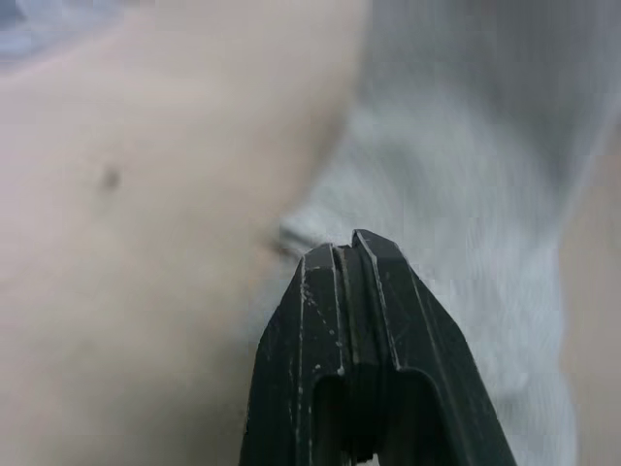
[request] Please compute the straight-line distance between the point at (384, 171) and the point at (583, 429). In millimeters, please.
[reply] 87 millimeters
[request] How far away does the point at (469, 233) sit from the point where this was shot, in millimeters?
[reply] 113 millimeters
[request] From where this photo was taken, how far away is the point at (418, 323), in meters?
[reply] 0.061 meters
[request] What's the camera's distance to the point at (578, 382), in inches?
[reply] 3.8 inches
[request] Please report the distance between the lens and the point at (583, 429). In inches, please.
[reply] 3.6 inches
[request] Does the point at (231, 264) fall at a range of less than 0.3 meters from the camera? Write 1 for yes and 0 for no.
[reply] 1
